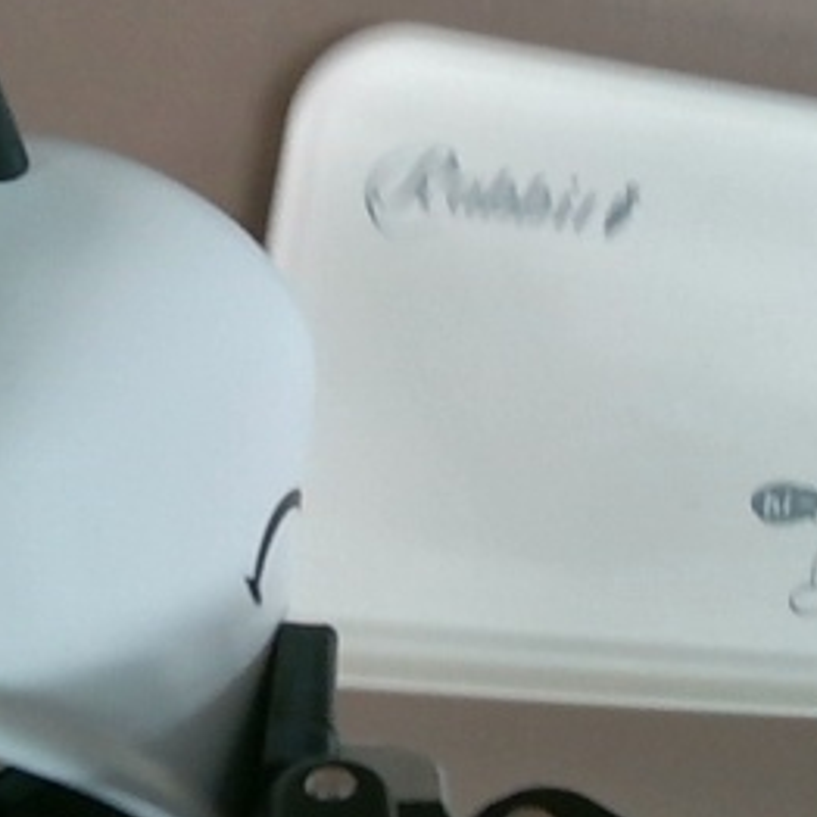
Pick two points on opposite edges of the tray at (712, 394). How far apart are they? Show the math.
True span: about 22.3 cm
Opposite edges: (634, 705), (747, 88)
Span in the image = sqrt((747 - 634)^2 + (705 - 88)^2) = 627 px
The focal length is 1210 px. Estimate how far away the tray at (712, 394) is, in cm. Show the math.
Depth = focal length * true span / span in the image = 1210 * 22.3 / 627 = 43.0 cm
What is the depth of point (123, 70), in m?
0.351
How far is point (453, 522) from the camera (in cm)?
41.0
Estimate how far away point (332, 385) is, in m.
0.387
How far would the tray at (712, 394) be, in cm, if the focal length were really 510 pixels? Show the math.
Depth = focal length * true span / span in the image = 510 * 22.3 / 627 = 18.1 cm
